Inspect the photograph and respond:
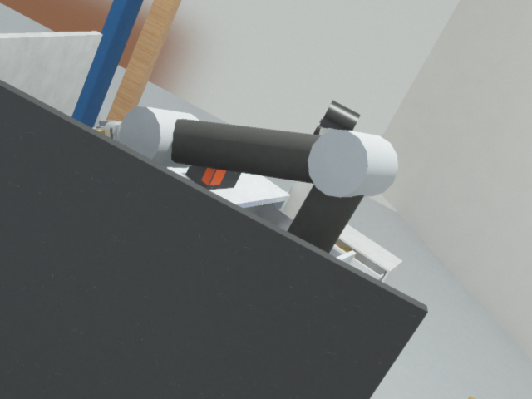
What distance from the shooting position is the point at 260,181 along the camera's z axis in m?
1.583

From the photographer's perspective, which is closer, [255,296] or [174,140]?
[255,296]

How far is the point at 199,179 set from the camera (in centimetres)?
135.3

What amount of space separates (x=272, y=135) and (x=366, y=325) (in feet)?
1.025

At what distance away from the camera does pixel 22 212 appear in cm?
86.3

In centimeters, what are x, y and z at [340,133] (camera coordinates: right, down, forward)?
(10.6, -9.4, 85.3)

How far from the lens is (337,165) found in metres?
0.856

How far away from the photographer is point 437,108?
5954mm

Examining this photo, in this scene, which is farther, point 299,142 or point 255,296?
point 299,142

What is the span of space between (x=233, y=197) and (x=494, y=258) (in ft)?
12.625

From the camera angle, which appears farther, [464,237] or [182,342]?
[464,237]

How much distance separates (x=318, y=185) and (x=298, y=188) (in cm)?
74.6

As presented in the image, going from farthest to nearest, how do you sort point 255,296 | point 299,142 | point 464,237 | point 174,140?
point 464,237
point 174,140
point 299,142
point 255,296

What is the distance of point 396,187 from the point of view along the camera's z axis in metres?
6.151

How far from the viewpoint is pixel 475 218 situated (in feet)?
16.503

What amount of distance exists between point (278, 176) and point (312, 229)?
9.8cm

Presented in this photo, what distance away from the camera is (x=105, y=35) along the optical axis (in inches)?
146.98

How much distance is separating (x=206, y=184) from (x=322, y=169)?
0.519 metres

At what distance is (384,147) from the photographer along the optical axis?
891 mm

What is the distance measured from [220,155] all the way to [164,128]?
100 mm

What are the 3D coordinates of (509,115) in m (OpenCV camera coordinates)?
(2.044, -0.702, 5.053)

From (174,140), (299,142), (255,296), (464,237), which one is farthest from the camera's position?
(464,237)

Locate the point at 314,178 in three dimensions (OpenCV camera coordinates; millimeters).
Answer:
(71, -31, 878)
